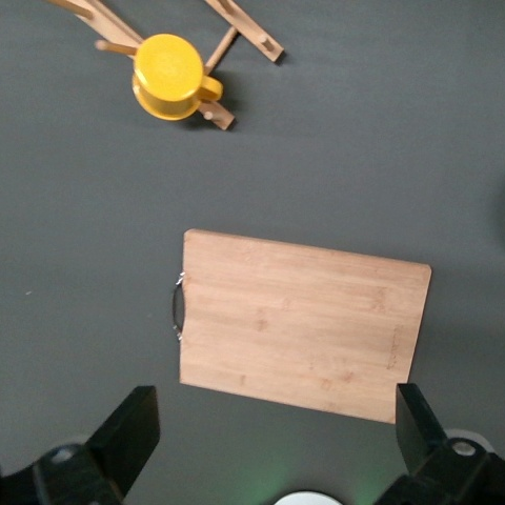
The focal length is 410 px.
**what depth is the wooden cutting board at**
It's 565 millimetres away.

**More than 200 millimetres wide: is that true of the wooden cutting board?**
yes

